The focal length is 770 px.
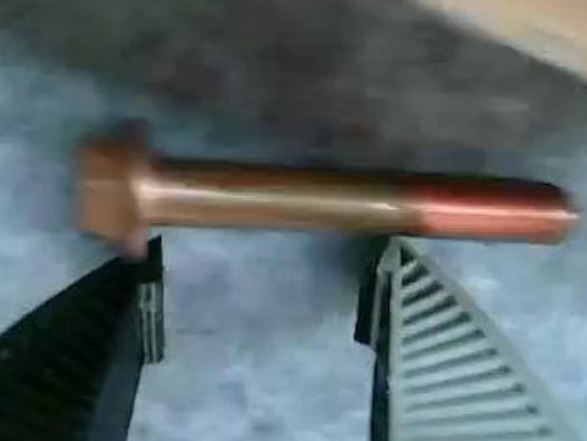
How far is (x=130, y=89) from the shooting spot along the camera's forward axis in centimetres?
10.1

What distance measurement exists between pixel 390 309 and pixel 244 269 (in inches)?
0.91

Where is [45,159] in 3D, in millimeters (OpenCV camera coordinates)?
(-35, -8, 105)

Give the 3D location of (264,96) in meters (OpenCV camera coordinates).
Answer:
(-0.004, -0.017, 0.105)

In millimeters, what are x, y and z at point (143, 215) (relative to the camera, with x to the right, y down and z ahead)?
(-20, -1, 103)

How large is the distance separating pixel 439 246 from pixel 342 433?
0.04 m

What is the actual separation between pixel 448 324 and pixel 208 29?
5.0cm

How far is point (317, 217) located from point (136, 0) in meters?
0.04

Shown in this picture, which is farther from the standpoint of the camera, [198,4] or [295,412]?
[295,412]

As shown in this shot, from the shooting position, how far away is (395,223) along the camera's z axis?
10.9 centimetres

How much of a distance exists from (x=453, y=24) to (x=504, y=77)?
1.1cm

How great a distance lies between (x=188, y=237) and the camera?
0.12 m

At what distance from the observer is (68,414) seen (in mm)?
90

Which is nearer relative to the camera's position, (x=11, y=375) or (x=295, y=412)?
(x=11, y=375)

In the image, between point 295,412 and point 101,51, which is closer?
point 101,51

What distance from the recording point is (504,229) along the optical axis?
112 mm

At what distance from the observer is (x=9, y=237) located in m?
0.11

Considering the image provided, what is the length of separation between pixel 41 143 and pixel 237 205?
2.9 cm

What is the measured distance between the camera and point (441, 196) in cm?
10.9

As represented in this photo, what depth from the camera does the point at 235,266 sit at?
0.12 meters

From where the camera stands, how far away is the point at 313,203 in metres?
0.11
